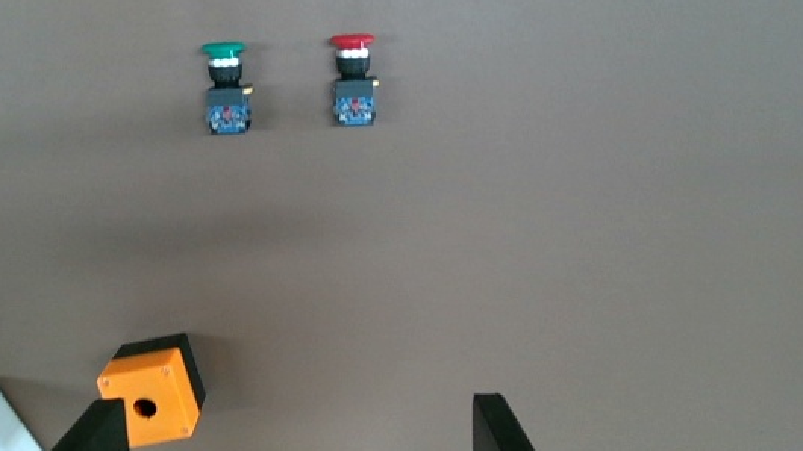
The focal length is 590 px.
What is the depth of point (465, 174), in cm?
55.8
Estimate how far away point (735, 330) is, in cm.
60.2
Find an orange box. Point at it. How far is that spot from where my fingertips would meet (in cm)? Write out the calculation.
Where the fingertips would meet: at (301, 406), depth ≈ 16.4 cm
Orange box: at (152, 373), depth ≈ 54.5 cm
Ahead = object depth − fingertip depth = 54.5 − 16.4 = 38.1 cm
Right of the fingertips ≈ -16.4 cm
Down from the fingertips ≈ 10.8 cm
Straight-line distance = √(ahead² + right² + down²) = √(38.1² + (-16.4)² + 10.8²) = 42.9 cm
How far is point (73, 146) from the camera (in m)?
0.549
